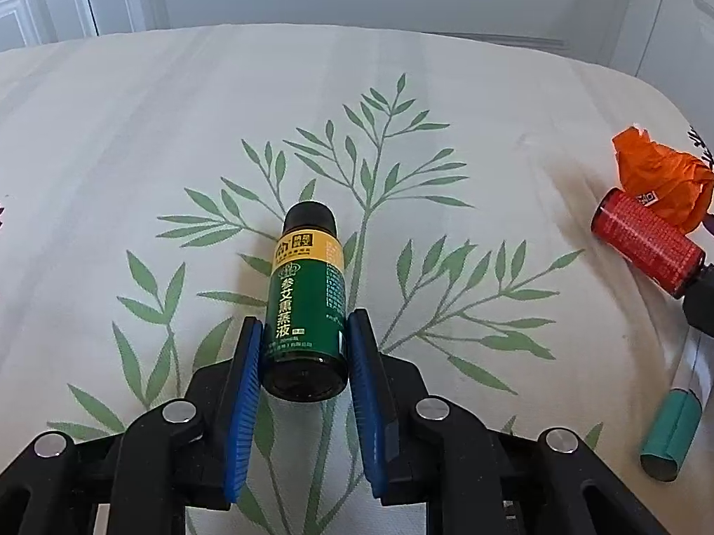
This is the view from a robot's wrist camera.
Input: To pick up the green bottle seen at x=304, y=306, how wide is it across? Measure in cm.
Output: 2 centimeters
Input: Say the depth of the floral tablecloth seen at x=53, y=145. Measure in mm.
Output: 219 millimeters
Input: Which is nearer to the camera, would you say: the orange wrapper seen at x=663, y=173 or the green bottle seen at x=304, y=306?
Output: The green bottle
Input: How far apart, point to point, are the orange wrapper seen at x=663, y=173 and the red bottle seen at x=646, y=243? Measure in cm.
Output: 3 centimeters
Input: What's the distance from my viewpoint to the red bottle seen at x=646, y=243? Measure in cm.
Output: 14 centimeters
